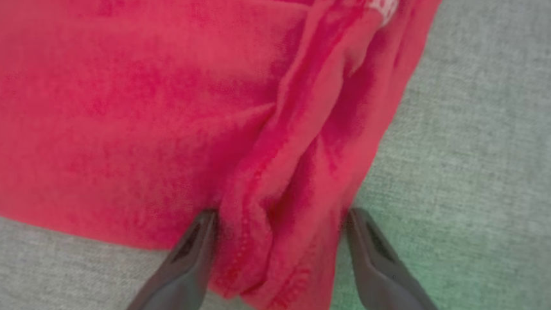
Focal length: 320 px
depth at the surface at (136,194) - 10 centimetres
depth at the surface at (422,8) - 10 centimetres
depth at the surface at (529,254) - 10 centimetres
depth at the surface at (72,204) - 10 centimetres
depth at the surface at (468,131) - 10 centimetres
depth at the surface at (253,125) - 9 centimetres
